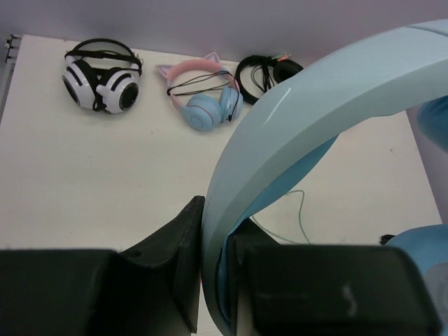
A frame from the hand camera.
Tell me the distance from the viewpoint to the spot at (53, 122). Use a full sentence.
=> Looking through the camera, the spot at (53, 122) is about 586 mm away.
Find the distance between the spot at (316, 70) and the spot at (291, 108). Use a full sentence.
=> The distance of the spot at (316, 70) from the spot at (291, 108) is about 15 mm.
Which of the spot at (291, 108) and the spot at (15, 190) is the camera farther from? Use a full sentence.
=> Of the pair the spot at (291, 108) and the spot at (15, 190), the one farther out is the spot at (15, 190).
